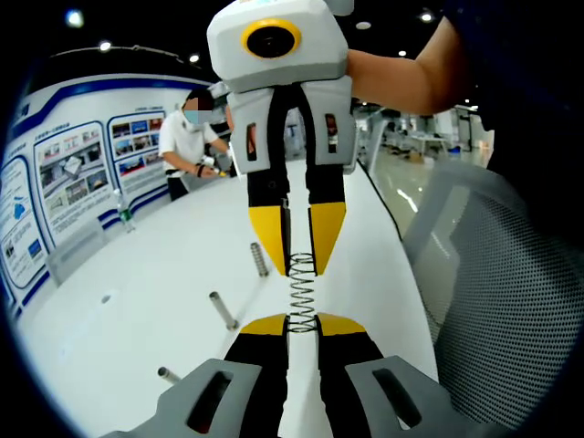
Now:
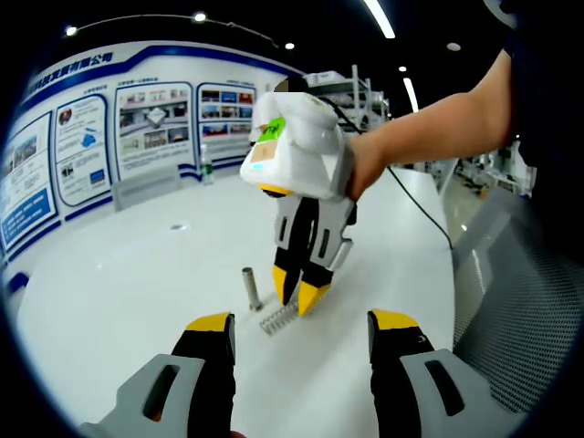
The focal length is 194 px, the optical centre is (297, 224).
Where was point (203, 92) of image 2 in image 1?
[114, 128]
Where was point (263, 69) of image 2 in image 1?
[169, 89]
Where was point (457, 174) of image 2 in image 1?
[383, 145]
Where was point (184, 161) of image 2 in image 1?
[109, 206]
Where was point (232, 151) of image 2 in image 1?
[151, 183]
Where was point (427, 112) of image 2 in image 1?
moved
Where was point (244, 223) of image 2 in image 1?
[164, 276]
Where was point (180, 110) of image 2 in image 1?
[94, 154]
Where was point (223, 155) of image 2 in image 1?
[143, 191]
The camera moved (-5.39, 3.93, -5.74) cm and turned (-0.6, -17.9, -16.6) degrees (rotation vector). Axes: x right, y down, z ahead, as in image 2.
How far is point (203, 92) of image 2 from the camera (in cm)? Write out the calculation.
In image 1: (114, 128)
Lens distortion: too large to triangulate
Depth ≈ 170.7 cm
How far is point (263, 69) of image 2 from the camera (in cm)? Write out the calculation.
In image 1: (169, 89)
Lens distortion: too large to triangulate
Depth ≈ 221.1 cm
